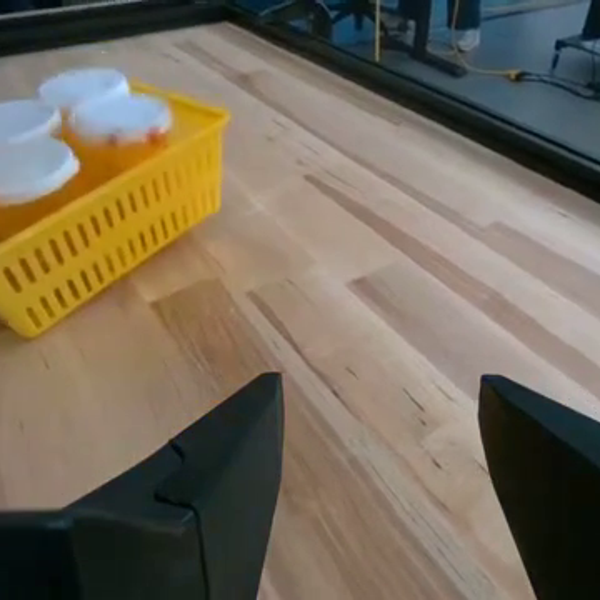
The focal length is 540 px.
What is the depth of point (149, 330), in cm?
25.5
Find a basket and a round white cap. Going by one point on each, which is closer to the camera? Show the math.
Basket: pixel (45, 272), depth ≈ 23.0 cm
Round white cap: pixel (122, 119), depth ≈ 26.7 cm
Depths: 23.0 < 26.7
Answer: basket
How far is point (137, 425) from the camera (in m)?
0.213
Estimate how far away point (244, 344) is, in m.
0.249
